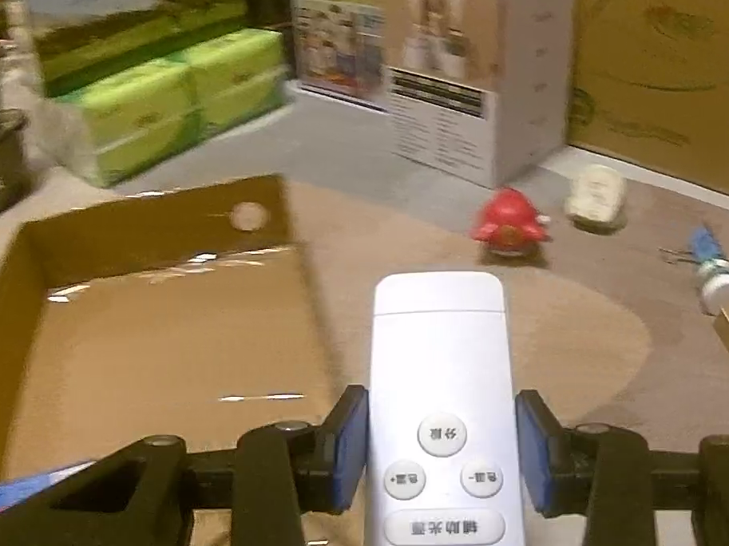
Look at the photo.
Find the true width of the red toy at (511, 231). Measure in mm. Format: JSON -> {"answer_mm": 48}
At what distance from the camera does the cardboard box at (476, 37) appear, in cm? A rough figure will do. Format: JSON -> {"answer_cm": 46}
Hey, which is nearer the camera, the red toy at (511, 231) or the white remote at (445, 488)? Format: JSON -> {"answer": "white remote"}
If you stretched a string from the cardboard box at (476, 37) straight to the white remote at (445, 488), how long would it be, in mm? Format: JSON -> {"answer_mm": 408}
